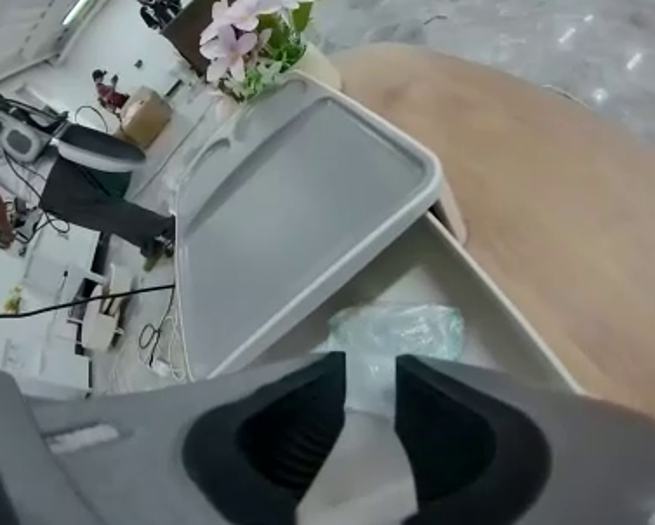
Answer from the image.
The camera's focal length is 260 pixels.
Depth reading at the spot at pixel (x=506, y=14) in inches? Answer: ~28.6 in.
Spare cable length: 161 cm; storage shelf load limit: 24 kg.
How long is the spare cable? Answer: 161 cm
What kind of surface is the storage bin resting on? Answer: It is resting on a light brown tabletop with a rounded edge.
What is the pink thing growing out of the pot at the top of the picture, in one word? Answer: Flowers
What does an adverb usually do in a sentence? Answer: An adverb usually modifies a verb, an adjective or another adverb.
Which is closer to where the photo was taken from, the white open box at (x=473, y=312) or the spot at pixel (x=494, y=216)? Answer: The white open box at (x=473, y=312).
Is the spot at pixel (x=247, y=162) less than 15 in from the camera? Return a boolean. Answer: True
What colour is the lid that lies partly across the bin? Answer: Grey with a paler rim
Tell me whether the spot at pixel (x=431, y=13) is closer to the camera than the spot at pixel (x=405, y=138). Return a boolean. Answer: False
